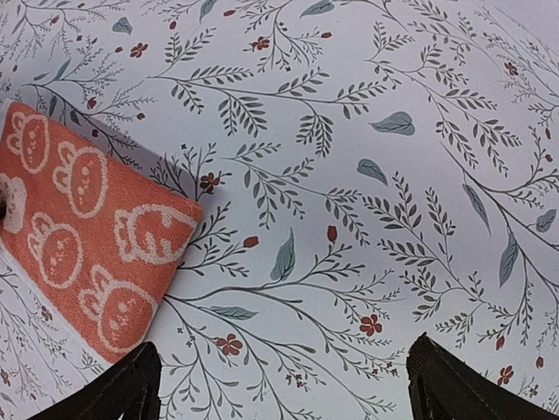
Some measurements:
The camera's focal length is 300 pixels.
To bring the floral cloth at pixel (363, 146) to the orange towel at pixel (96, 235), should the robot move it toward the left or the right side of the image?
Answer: left
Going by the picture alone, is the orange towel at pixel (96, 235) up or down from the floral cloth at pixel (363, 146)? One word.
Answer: down
